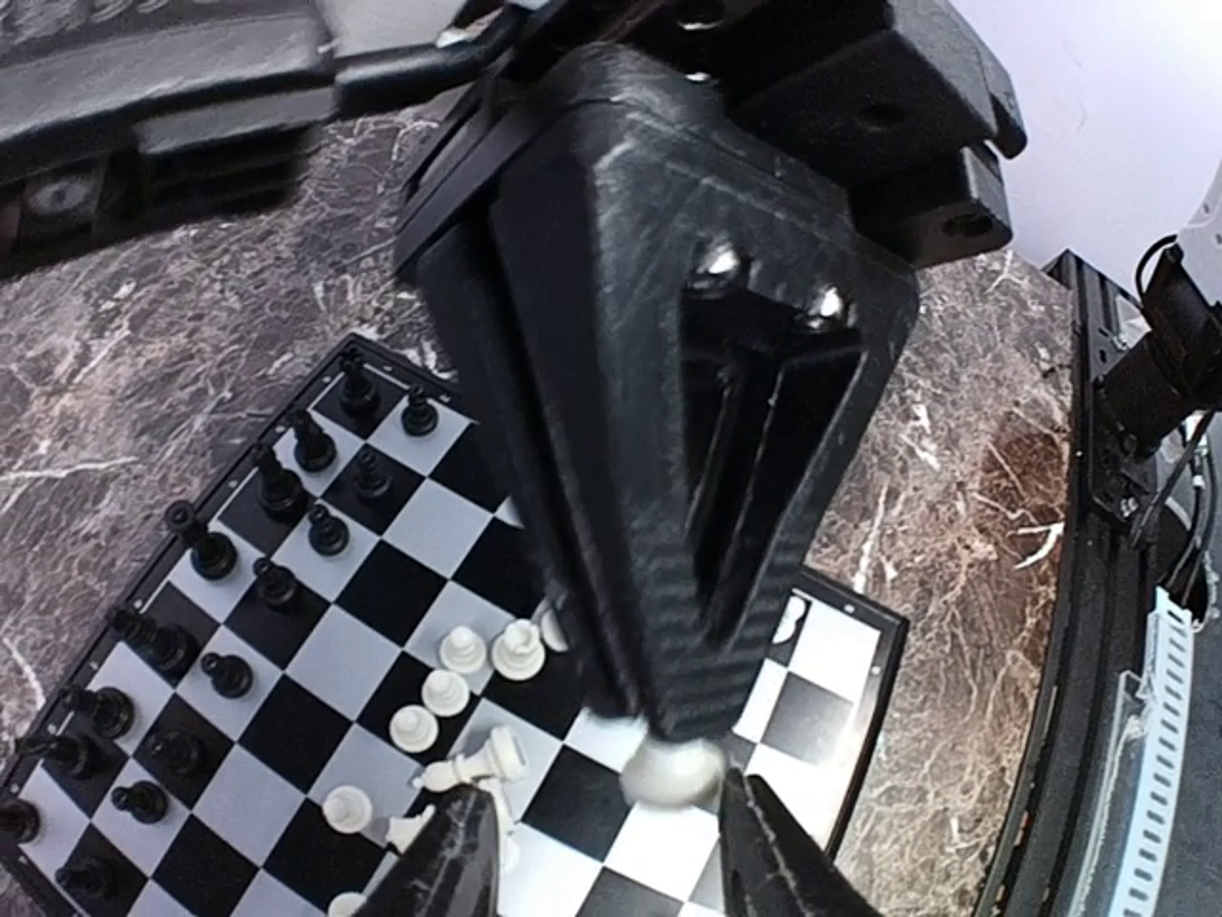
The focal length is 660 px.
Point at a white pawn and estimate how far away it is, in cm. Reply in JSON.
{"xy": [520, 654], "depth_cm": 21.5}
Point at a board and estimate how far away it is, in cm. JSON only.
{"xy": [430, 564], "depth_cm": 23.7}
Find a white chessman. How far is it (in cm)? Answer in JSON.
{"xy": [503, 759], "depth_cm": 18.7}
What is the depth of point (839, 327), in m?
0.09
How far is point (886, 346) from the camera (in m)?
0.09
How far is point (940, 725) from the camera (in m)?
0.24
